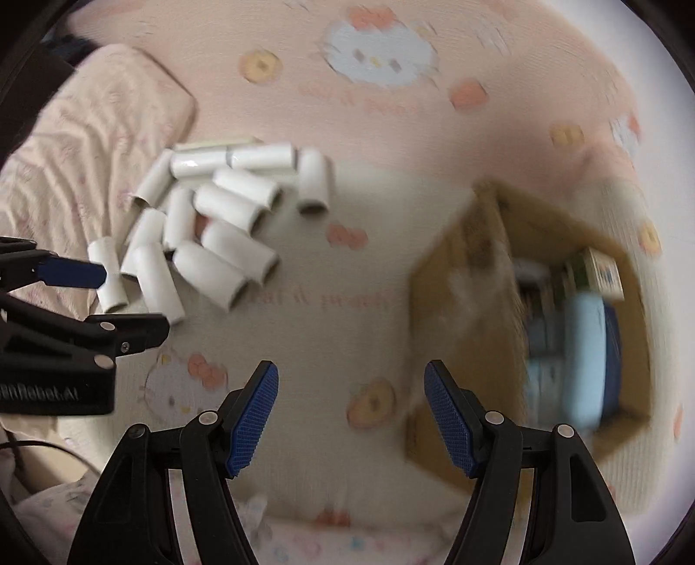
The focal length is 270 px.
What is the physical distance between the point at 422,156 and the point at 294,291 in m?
0.308

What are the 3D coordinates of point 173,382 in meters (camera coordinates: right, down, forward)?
(-0.210, 0.109, 0.263)

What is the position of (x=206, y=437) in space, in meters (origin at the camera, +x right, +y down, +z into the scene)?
(-0.041, 0.042, 0.063)

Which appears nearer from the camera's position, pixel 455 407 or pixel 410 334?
pixel 455 407

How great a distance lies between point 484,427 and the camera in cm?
6.7

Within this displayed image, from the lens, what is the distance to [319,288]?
1.028 feet

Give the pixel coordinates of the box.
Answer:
(469,278)

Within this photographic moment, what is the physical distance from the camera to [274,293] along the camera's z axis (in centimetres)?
30.7

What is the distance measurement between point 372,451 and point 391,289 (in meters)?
0.194

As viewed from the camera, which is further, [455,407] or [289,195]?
[289,195]

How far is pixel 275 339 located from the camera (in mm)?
293

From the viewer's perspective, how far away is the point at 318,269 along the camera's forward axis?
1.050 ft

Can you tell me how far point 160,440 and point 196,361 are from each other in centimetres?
24.6

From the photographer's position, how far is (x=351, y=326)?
0.999ft

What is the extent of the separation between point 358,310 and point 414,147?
0.295m

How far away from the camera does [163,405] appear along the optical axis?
25.4 centimetres

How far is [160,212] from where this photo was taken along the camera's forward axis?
0.290m
